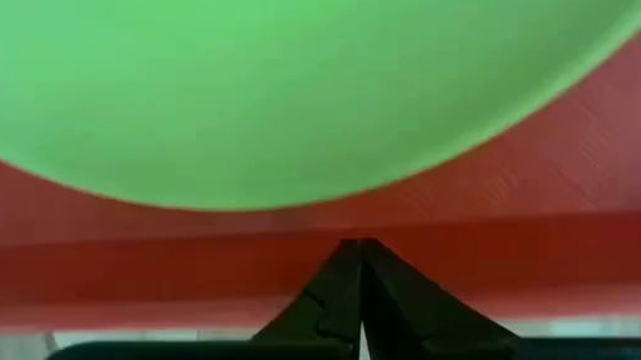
What is the depth value of the spot at pixel (32, 100)?
Options: 19.5 centimeters | 35.8 centimeters | 10.6 centimeters
10.6 centimeters
Between the spot at pixel (415, 291) and the spot at pixel (421, 4), which is nearer the lens?
Options: the spot at pixel (415, 291) | the spot at pixel (421, 4)
the spot at pixel (415, 291)
What's the camera depth reading for the spot at pixel (616, 316)?
Options: 37.3 centimeters | 15.9 centimeters | 10.3 centimeters | 24.3 centimeters
10.3 centimeters
For this image, determine the depth of the spot at pixel (474, 100).
Options: 9.4 centimeters | 5.2 centimeters
9.4 centimeters
Quick check: how far is the spot at pixel (474, 100) from the spot at pixel (32, 100)?
Options: 5.7 centimeters | 3.0 centimeters | 11.1 centimeters
11.1 centimeters
